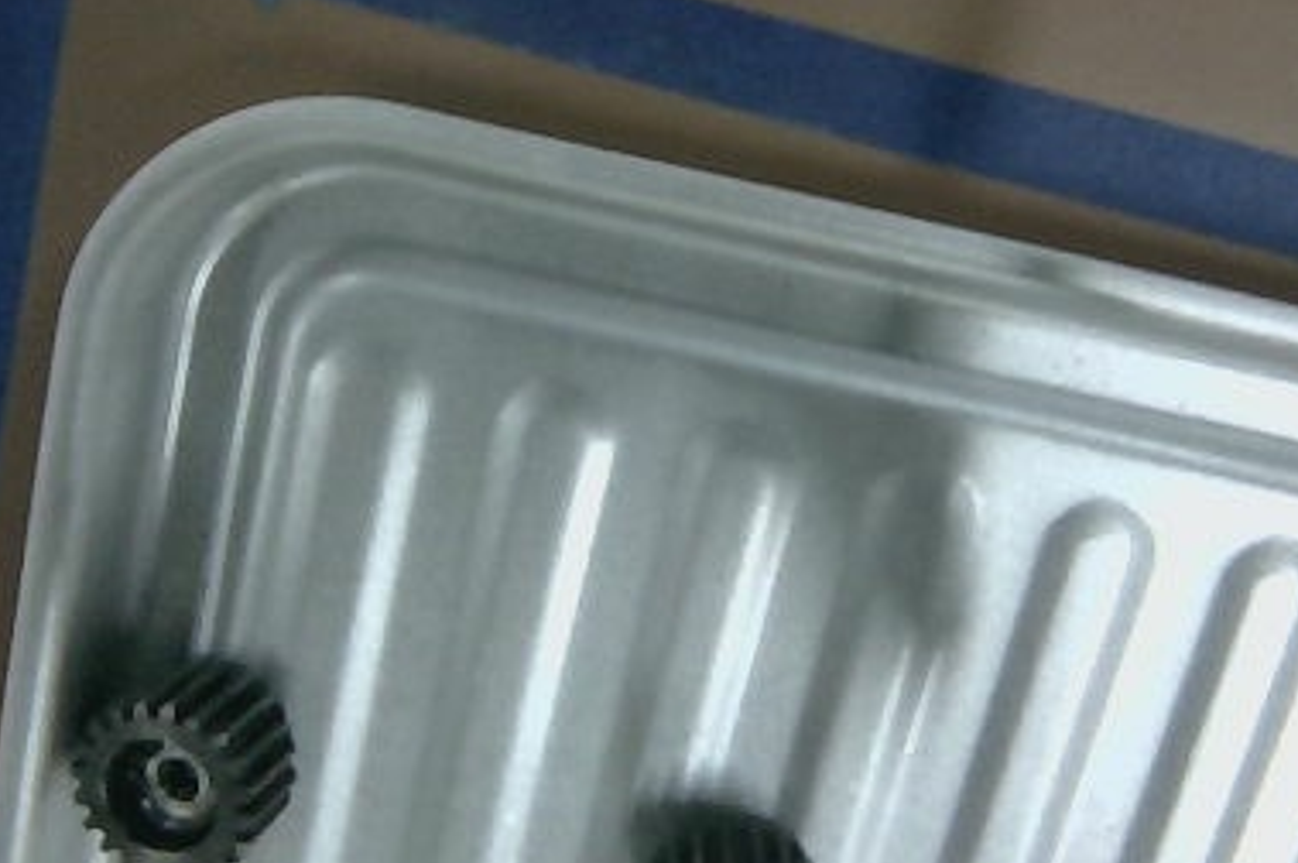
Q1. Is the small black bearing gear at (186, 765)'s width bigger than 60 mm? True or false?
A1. False.

